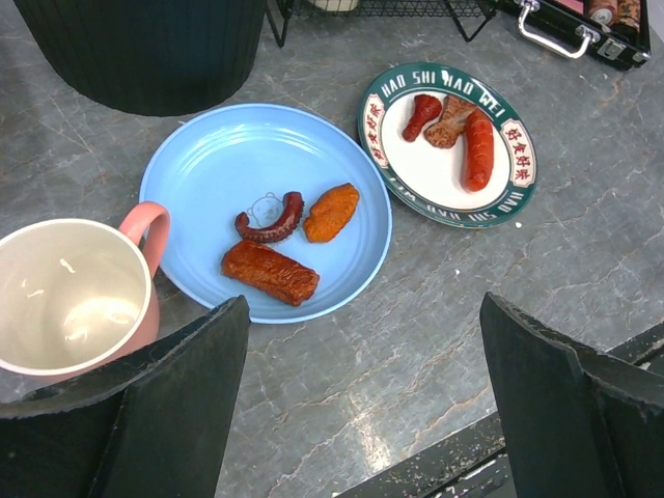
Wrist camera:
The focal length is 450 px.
teleop check: sideways distance from claw to the blue plate at [255, 150]? Roughly is fine. 99 mm to the left, roughly.
Which of the mug at [60, 308] and the green-rimmed plate at [420, 168] is closer to the fingertips? It's the mug that's closer.
What forward distance along the tool axis separates the fingertips from the blue plate at [255, 150]? Roughly is fine. 241 mm from the fingertips.
